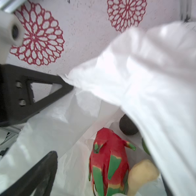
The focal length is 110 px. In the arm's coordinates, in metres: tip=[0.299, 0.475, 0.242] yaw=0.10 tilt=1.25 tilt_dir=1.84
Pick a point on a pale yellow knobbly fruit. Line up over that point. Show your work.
Pale yellow knobbly fruit: at (141, 175)
Where the gripper would land: (148, 181)
Gap right in the picture ≈ -0.009 m
Gap up in the picture ≈ 0.010 m
Picture right, in the arm's axes = (cos(yaw), sin(yaw)) = (cos(0.10), sin(0.10)) = (0.995, 0.100)
Picture up, in the arm's axes = (-sin(yaw), cos(yaw)) = (-0.100, 0.995)
Move = gap right × picture right + gap up × picture up = -0.009 × (0.995, 0.100) + 0.010 × (-0.100, 0.995) = (-0.010, 0.009) m
Goal = tip + move = (0.299, 0.475) + (-0.010, 0.009) = (0.289, 0.484) m
Length of the move = √((-0.010)² + 0.009²) = 0.013 m
Lined up before the move (within 0.02 m)? 0.013 < 0.02, so yes
